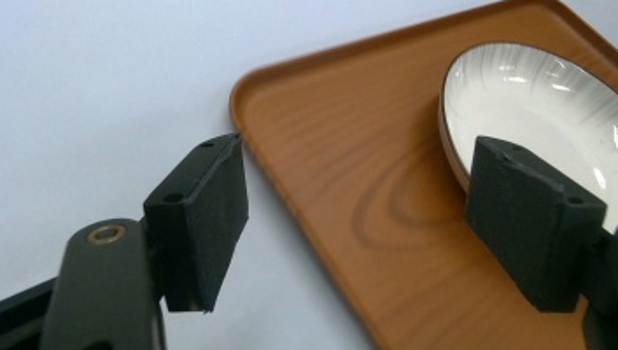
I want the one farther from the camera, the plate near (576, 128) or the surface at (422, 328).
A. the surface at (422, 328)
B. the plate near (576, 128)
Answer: B
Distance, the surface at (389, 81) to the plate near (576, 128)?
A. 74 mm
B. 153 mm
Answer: B
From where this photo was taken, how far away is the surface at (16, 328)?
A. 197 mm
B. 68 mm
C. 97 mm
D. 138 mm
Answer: B
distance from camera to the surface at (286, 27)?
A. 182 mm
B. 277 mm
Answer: B
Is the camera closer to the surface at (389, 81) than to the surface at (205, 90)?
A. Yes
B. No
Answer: B
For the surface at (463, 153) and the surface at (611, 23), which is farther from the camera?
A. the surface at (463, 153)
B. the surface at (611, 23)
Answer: B
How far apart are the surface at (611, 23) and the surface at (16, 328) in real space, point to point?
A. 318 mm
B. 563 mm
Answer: B
